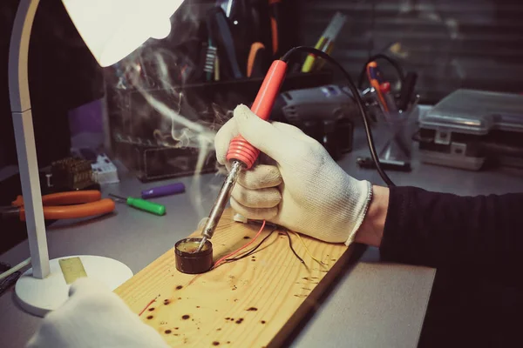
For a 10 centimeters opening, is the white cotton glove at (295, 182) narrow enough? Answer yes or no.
yes

